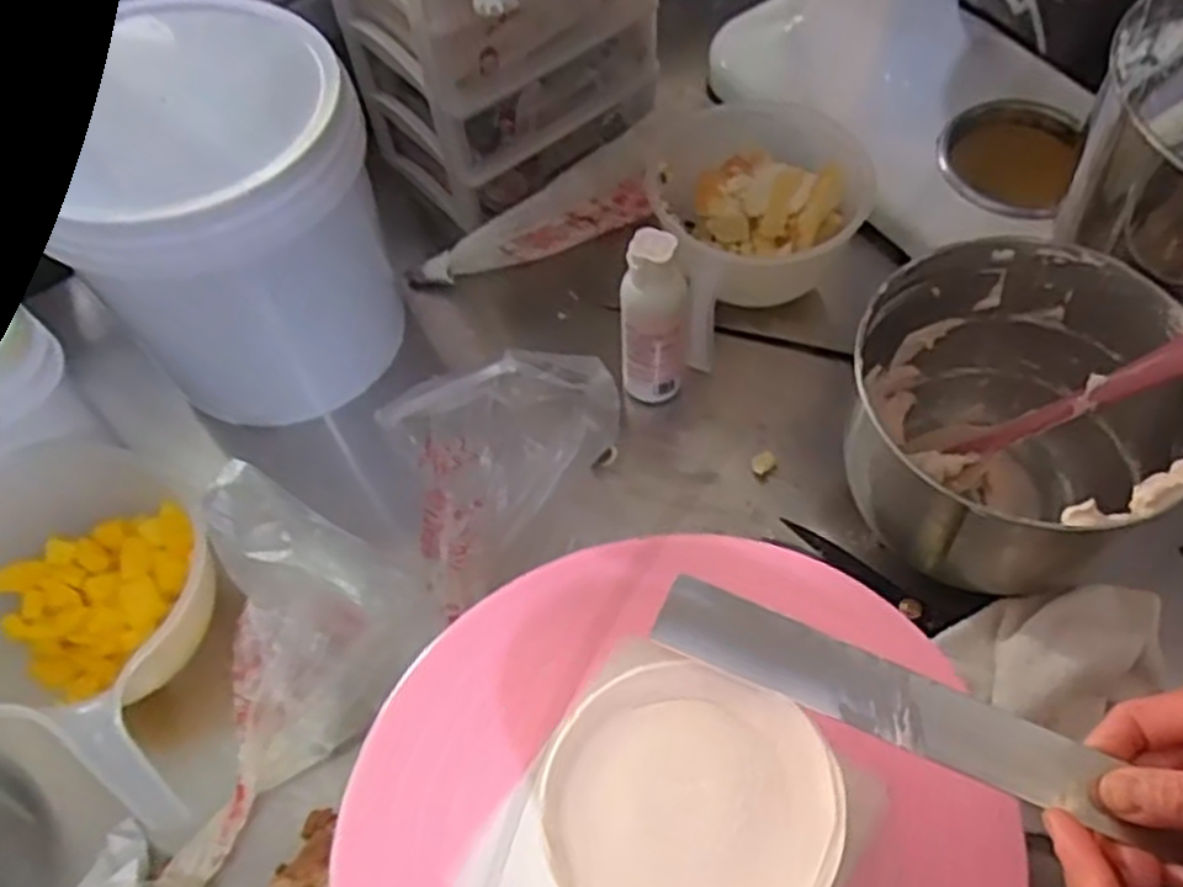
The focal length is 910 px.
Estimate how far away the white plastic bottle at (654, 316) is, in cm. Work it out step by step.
Endpoints: (653, 226), (653, 406)
True size ≈ 12.0 cm
Apparent size = 406 - 226 = 180 px
Depth = focal length × true size / apparent size = 910 × 12.0 / 180 = 60.7 cm
